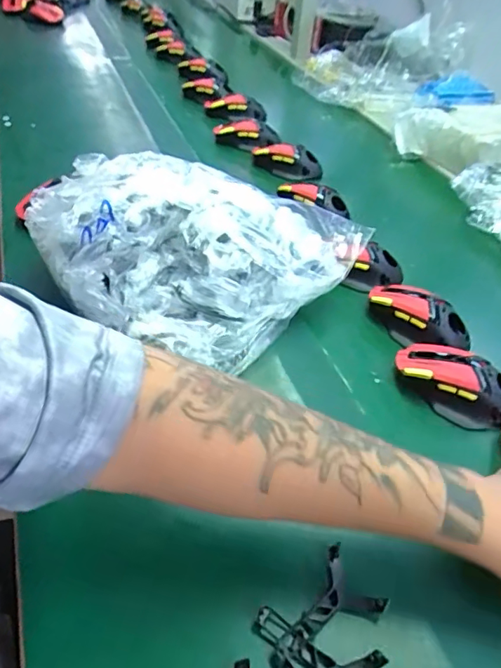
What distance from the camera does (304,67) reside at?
115.3 centimetres

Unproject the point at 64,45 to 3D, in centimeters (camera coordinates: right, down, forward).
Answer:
(-46.8, -72.8, 126.6)

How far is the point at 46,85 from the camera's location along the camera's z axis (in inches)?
49.28

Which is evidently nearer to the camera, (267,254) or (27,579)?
(27,579)

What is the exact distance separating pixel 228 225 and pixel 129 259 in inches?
4.16

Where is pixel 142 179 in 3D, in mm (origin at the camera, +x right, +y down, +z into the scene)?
(-113, -162, 528)

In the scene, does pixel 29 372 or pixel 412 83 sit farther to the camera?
pixel 412 83

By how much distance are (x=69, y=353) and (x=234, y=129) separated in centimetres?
68.4

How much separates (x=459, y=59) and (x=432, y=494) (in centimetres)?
99.7

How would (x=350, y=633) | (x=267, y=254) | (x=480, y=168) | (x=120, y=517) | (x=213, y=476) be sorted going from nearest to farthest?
(x=213, y=476)
(x=350, y=633)
(x=120, y=517)
(x=267, y=254)
(x=480, y=168)

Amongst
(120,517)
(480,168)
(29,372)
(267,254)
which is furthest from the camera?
(480,168)

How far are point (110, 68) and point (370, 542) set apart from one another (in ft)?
3.89

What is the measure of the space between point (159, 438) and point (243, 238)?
0.28 m

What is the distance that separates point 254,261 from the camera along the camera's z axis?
50.7 centimetres

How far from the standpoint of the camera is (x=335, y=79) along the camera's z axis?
3.540 ft

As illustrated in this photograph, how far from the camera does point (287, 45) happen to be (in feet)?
4.40

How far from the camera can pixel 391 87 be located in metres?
1.00

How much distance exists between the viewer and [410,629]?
0.33m

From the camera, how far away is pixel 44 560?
35.5cm

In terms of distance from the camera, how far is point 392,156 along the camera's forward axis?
2.930ft

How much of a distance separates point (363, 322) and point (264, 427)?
31.2cm

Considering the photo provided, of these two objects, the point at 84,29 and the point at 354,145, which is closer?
the point at 354,145

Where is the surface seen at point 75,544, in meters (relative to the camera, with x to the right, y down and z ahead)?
(-0.127, 0.153, 0.365)
